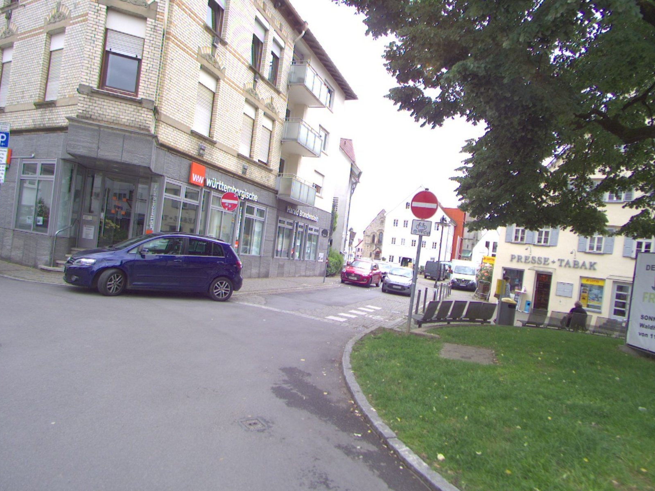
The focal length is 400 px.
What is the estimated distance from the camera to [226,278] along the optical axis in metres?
10.8

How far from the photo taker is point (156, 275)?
31.4 feet

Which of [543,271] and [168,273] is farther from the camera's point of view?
[543,271]

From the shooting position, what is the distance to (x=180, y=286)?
9909 millimetres

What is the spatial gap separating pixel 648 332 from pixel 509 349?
106 inches

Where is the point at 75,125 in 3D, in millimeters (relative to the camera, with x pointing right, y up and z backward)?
(-6435, 2937, -10451)

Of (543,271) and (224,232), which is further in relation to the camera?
(543,271)

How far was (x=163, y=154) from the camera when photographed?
40.2 feet

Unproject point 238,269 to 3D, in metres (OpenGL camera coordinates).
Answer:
(-2.38, -0.60, -10.75)

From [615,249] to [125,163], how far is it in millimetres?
22084

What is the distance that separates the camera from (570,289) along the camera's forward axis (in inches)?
841

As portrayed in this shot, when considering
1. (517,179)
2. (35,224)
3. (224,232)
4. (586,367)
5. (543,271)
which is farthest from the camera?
(543,271)

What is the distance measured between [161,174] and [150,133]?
125 centimetres

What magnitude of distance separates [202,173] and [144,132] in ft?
9.95

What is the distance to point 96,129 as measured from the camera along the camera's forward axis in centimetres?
1059

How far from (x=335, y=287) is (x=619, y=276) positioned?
14179mm

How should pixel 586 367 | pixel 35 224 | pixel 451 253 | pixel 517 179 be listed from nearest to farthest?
pixel 586 367
pixel 517 179
pixel 35 224
pixel 451 253

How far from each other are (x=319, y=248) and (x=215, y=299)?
48.4 ft

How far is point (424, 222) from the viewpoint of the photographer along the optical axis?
8.43 m

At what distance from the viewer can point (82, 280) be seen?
8.78 m

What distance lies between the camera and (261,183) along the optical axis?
17877mm

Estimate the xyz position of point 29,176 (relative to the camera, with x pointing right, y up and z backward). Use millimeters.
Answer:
(-9028, 1990, -12396)

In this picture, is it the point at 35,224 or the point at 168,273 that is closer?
the point at 168,273
